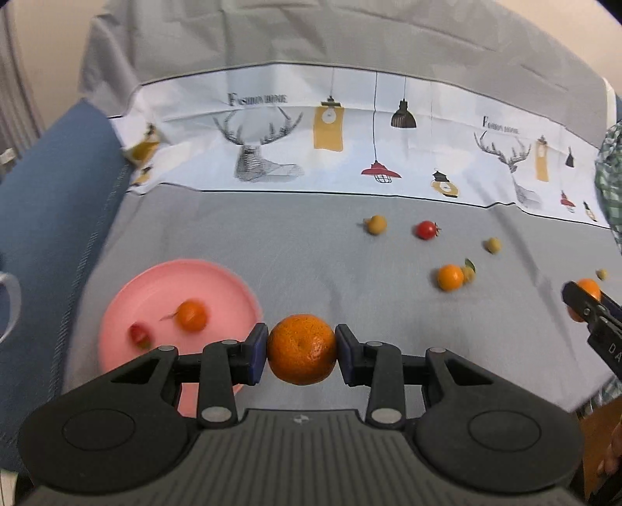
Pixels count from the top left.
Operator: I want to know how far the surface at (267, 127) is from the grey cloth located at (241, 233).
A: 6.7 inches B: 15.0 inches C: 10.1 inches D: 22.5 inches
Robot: C
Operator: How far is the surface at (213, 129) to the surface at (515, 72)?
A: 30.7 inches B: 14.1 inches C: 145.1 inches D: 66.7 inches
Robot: A
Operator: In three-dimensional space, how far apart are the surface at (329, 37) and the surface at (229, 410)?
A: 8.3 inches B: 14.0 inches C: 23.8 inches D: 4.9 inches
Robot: C
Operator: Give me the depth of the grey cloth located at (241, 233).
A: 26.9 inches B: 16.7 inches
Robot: B
